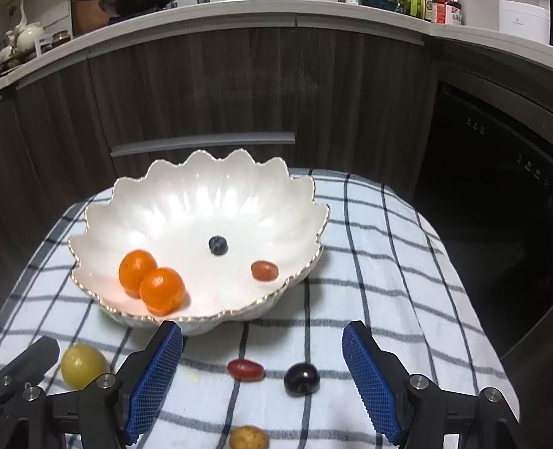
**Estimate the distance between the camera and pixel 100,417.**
The distance from the camera to pixel 100,417 comes out to 5.2 cm.

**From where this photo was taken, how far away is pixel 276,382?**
From the lens, pixel 276,382 is about 20.6 cm away.

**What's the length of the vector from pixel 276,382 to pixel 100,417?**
Straight-line distance, pixel 276,382 to pixel 100,417: 17.9 cm.

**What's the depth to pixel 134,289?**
Relative to the camera, pixel 134,289 sits at a depth of 24.7 cm.

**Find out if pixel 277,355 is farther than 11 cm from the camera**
yes

